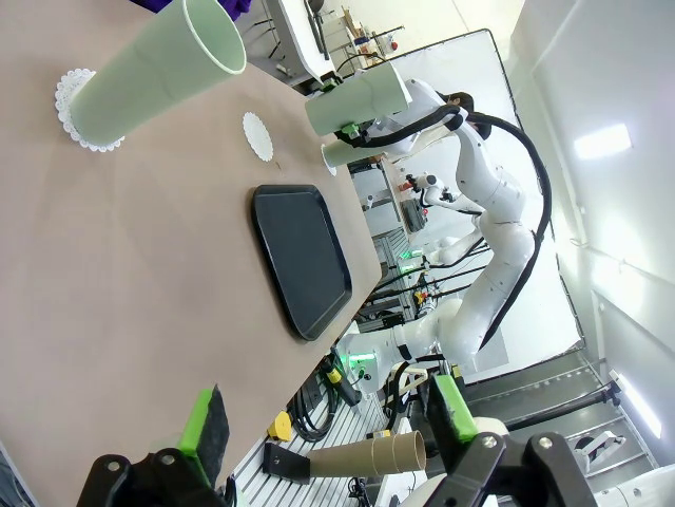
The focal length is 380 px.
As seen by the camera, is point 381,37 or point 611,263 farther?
point 381,37

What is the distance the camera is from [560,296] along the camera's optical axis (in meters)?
3.689

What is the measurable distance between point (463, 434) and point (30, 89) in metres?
0.378

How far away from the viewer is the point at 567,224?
428.3 cm

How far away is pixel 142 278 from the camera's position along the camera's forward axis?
0.325m

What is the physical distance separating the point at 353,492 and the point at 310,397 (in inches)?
12.44

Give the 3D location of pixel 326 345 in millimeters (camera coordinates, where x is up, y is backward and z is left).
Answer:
(-154, -693, 6)

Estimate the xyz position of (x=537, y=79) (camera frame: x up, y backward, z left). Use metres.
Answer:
(2.254, -3.896, -2.573)

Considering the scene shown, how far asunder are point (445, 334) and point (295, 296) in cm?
49.1

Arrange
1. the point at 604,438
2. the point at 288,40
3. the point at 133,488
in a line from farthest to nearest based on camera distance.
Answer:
the point at 604,438 → the point at 288,40 → the point at 133,488

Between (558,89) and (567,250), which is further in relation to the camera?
(567,250)

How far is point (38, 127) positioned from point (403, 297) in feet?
6.997

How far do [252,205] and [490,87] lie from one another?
358.0 cm

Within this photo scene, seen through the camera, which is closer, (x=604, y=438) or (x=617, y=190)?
(x=604, y=438)

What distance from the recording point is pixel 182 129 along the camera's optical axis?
18.26 inches

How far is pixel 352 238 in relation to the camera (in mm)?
1139

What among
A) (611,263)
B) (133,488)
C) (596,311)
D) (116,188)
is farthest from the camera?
(596,311)

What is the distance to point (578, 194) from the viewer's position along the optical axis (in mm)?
3867

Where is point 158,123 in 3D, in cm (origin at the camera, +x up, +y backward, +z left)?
(16.7, -41.1, 20.6)

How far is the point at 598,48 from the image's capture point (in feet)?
8.231

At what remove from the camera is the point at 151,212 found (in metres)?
0.361

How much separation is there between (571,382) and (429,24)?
4.774 meters

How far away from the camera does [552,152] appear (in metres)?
4.196
